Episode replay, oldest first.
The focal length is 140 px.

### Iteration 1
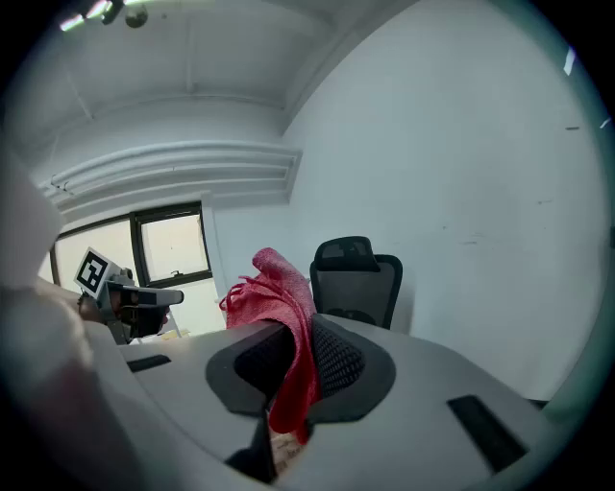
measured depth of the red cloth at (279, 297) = 11.2cm
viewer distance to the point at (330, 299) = 81.2cm
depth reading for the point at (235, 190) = 154.0cm
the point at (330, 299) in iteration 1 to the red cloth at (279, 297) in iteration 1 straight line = 77.2cm

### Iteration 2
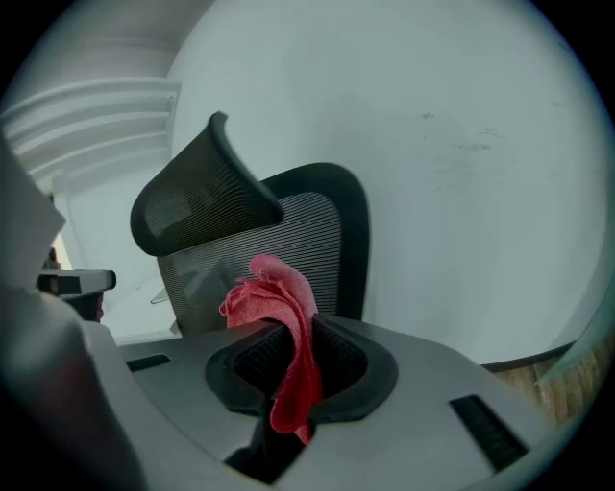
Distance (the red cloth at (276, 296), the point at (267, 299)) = 0.9cm

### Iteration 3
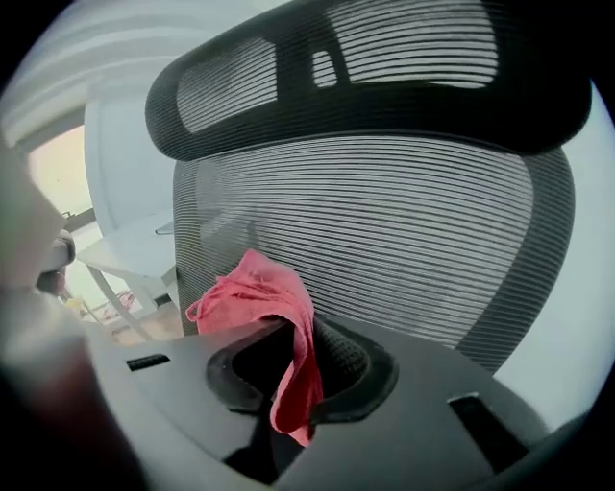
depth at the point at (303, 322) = 10.0cm
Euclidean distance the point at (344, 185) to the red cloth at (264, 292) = 10.8cm
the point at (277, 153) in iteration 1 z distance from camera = 133.6cm
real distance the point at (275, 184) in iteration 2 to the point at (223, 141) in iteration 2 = 10.7cm
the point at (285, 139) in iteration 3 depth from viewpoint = 10.8cm
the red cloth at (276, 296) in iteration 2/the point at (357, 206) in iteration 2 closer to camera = the red cloth at (276, 296) in iteration 2
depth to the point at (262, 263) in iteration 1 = 12.4cm
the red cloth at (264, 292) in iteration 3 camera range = 11.8cm
